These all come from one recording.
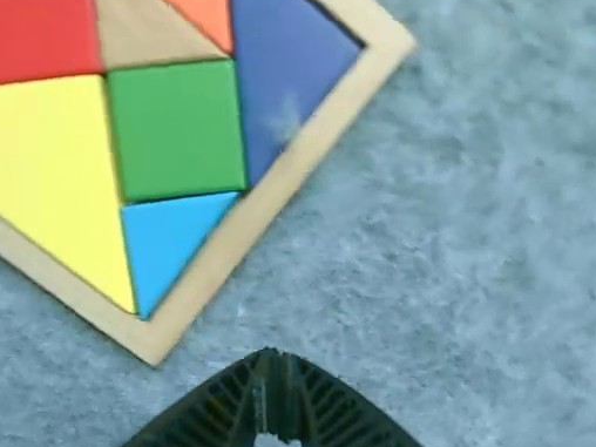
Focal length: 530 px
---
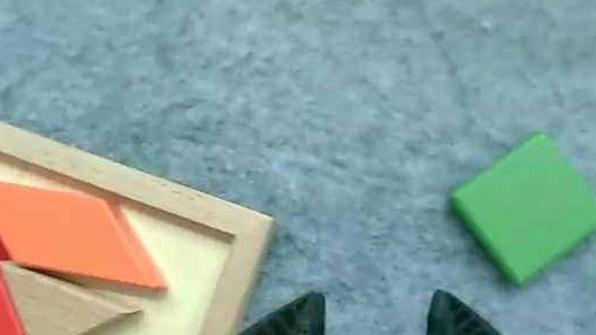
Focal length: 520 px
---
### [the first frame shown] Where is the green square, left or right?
left

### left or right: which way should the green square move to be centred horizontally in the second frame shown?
left

